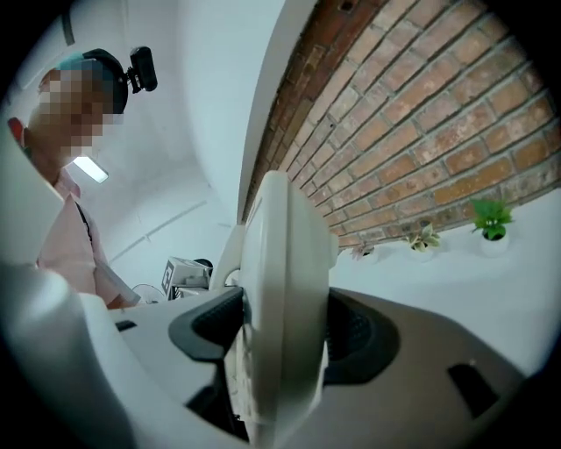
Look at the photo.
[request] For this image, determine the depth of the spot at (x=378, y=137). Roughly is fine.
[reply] 1 foot
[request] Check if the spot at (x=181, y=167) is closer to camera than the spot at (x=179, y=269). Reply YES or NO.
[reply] NO
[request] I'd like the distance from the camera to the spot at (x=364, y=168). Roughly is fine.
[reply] 1 foot
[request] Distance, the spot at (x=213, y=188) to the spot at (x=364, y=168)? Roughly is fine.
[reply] 7 feet
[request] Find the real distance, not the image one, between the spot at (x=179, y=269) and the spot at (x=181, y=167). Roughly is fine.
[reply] 9 feet
